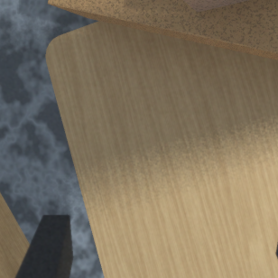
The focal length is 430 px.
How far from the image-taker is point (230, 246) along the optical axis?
0.296m

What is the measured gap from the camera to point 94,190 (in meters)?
0.327

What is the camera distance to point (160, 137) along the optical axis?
0.305m

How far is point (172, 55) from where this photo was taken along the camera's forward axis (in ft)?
0.971

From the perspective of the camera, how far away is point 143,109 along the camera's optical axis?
307 mm

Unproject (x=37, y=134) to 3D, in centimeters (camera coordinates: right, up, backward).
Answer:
(-7.8, 0.3, -33.9)

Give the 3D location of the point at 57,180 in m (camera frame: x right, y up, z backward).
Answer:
(-0.063, -0.032, -0.337)

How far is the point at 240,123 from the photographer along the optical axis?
285 mm

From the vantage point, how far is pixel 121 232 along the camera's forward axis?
0.323 metres

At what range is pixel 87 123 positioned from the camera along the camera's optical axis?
1.061ft

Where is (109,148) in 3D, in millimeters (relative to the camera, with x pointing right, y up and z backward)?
(-21, -7, -319)

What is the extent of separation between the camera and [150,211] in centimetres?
31.4
